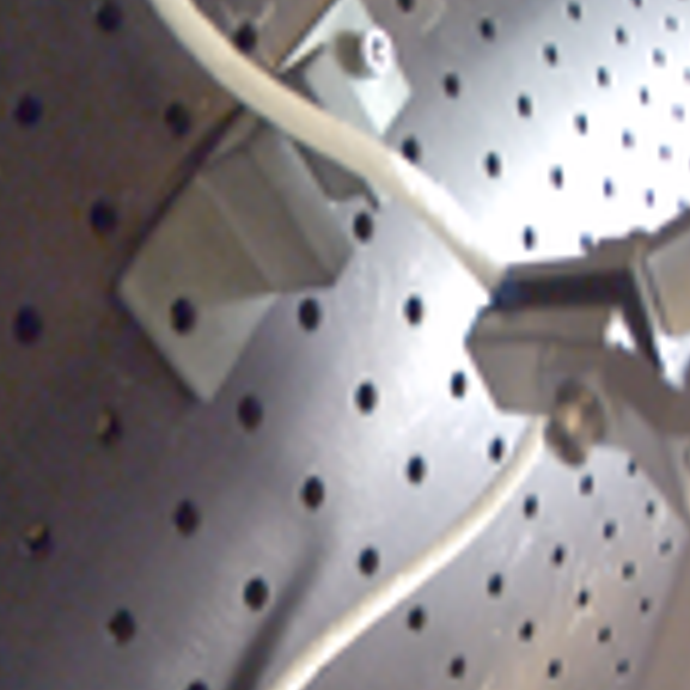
I'd like the distance from the camera to point x=320, y=271. [inches] Digits only. -> 5.3
What's the distance between the fixture seen at x=241, y=247 and point x=198, y=625 (inches)? Digits only. -> 2.7
Looking at this photo, would you say the fixture seen at x=241, y=247 is nearer to the camera than point x=564, y=186? (yes/no) -> yes
Compare the depth of point x=82, y=369 and point x=497, y=204. Which is farther? -> point x=497, y=204
how far away is point x=64, y=3 from the camera in this shot
[inches] Digits only. -> 5.0
